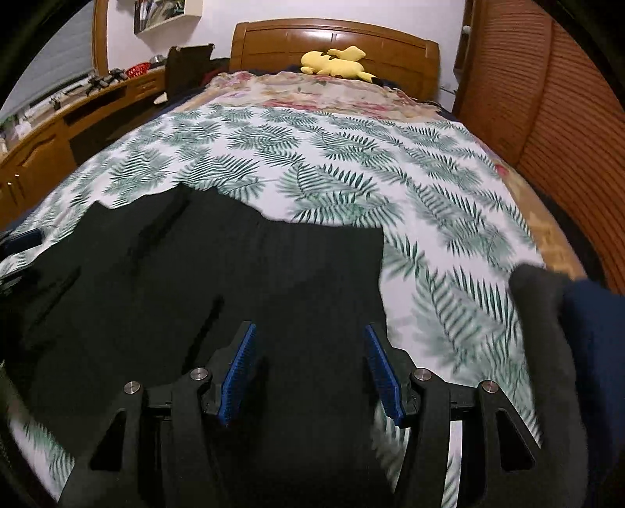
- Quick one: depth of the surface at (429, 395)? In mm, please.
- 59 mm
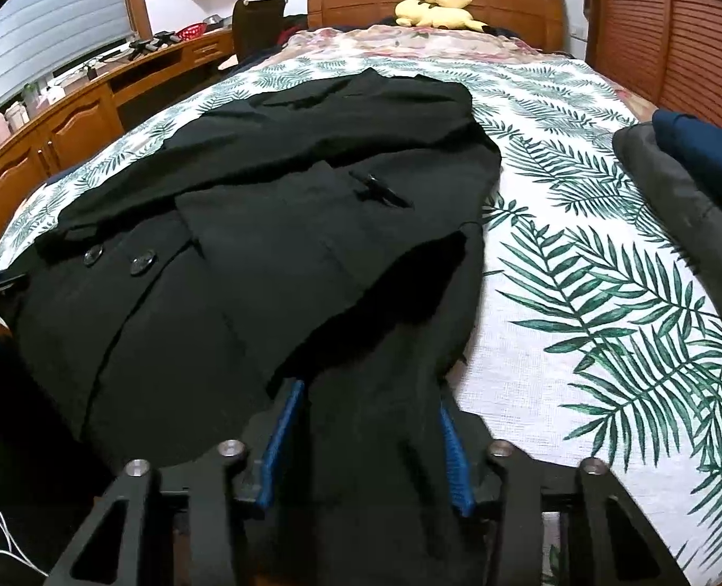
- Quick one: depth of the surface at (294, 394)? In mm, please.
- 106 mm
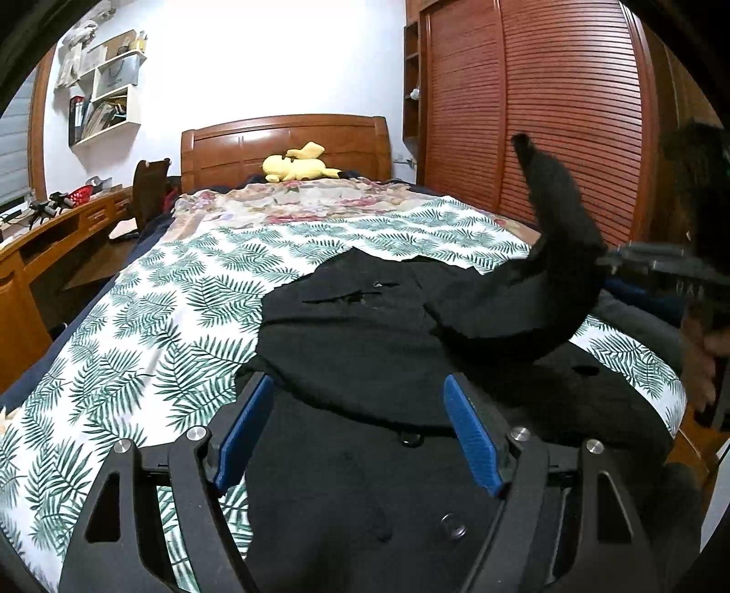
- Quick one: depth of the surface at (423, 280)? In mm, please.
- 480 mm
